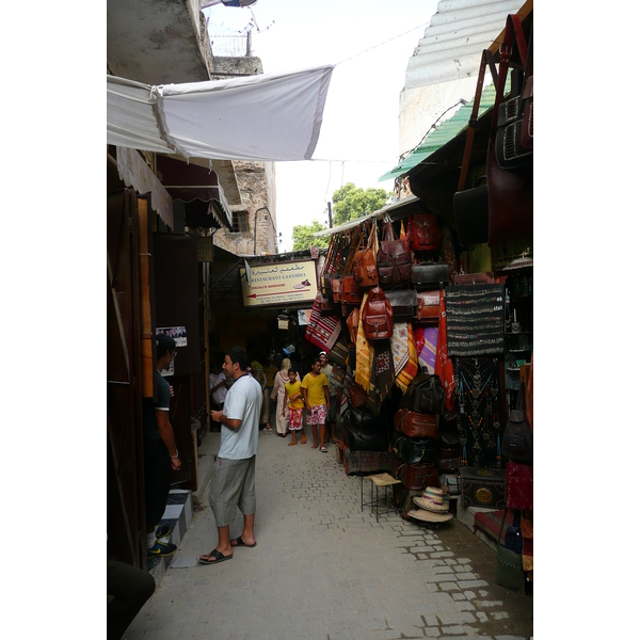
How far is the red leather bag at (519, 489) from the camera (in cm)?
330.9
